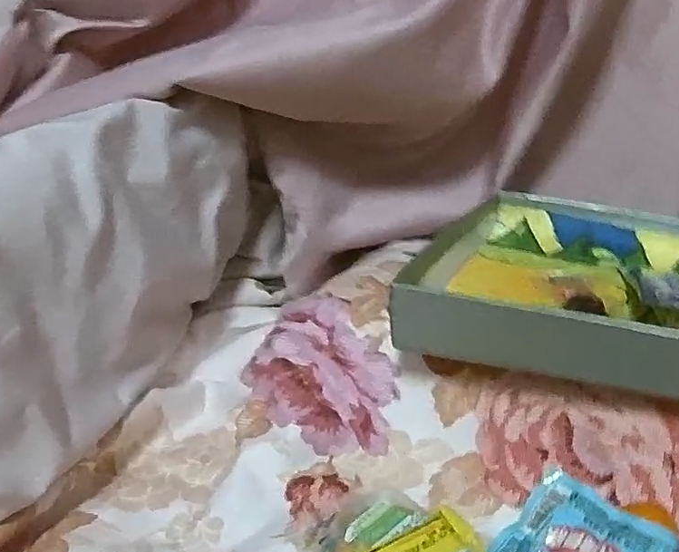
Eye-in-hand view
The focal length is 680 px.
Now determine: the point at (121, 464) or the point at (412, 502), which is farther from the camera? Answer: It's the point at (121, 464).
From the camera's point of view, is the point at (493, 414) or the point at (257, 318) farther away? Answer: The point at (257, 318), it's more distant.
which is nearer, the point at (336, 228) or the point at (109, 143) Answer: The point at (109, 143), it seems.
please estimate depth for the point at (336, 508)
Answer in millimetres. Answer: 332mm, roughly.
